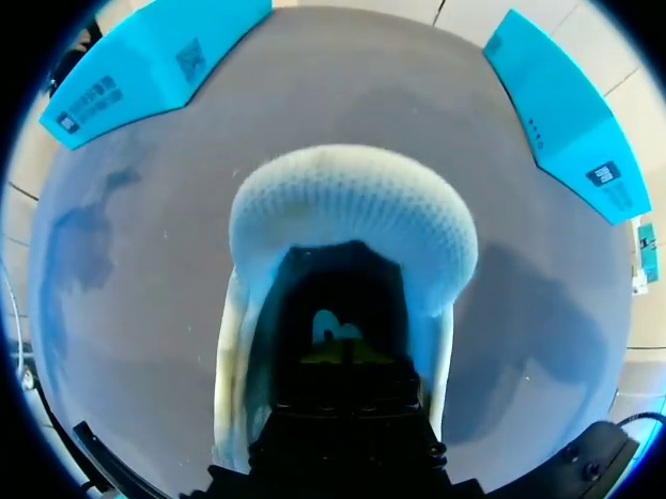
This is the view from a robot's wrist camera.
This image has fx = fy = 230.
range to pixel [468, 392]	130 millimeters
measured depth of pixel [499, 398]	128 millimeters
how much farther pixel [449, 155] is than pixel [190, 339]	35 millimeters
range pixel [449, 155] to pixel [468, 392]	202 millimeters
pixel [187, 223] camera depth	144 millimeters
